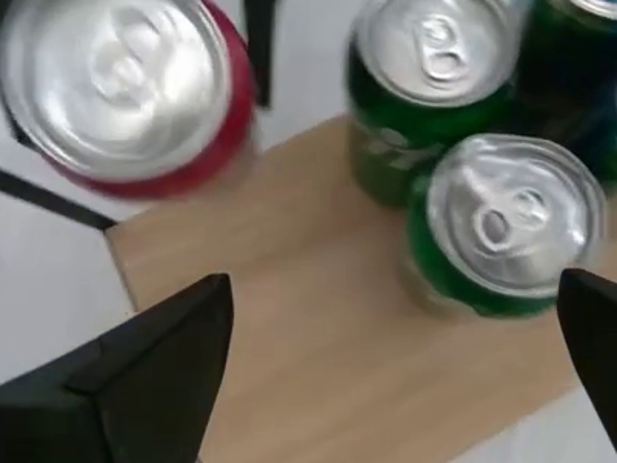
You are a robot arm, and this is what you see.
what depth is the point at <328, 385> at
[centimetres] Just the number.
26.7

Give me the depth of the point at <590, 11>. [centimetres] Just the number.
15.8

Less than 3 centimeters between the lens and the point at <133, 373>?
No

